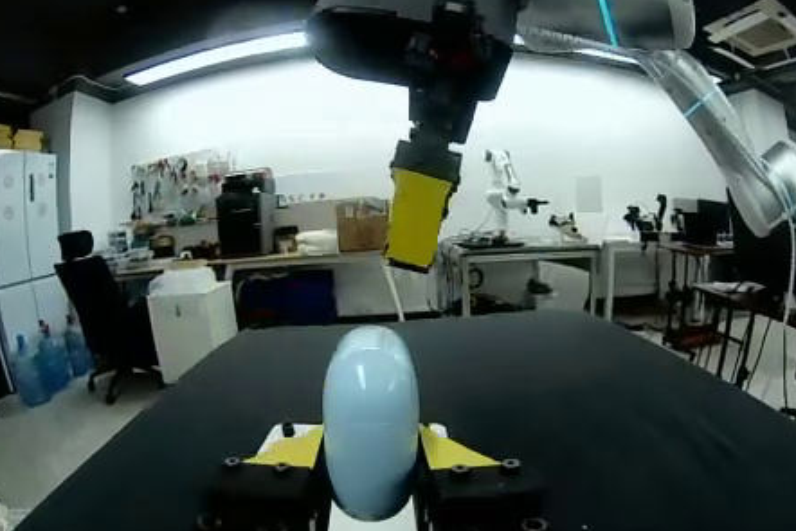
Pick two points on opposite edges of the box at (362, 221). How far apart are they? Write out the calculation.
Physical size ≈ 34.8 cm
Edges: (362, 198), (362, 251)
Size in pixels = 251 - 198 = 53 px
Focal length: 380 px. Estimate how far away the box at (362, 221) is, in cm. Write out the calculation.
Depth = focal length * physical size / size in pixels = 380 * 34.8 / 53 = 249.5 cm
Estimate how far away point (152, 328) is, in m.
2.07
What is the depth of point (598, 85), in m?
2.78
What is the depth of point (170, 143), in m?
3.02
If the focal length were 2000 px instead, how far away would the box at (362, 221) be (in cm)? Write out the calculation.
Depth = focal length * physical size / size in pixels = 2000 * 34.8 / 53 = 1313.2 cm
